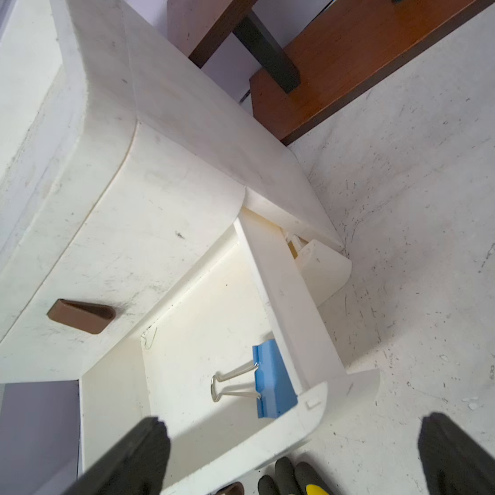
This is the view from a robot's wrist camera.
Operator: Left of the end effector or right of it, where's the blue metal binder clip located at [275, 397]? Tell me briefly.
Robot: The blue metal binder clip located at [275, 397]? left.
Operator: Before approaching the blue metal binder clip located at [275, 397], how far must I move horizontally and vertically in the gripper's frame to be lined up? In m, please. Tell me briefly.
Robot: Move 0.011 m to the left and 0.090 m down.
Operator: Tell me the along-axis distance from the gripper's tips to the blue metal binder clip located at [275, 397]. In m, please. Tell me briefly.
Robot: 0.088 m more.
